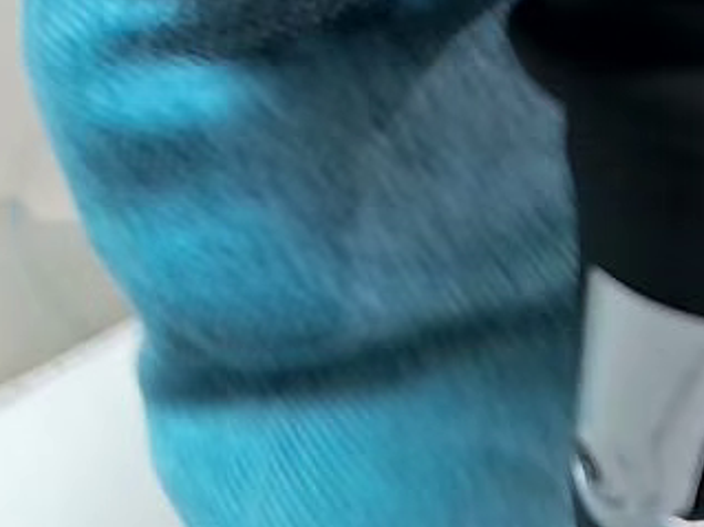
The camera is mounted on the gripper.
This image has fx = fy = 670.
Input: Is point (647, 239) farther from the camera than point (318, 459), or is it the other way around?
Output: point (318, 459)
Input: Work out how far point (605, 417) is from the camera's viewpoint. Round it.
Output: 8 cm
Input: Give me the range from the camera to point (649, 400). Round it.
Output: 7 cm
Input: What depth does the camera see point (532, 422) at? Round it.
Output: 10 cm
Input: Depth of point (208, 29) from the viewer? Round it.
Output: 11 cm
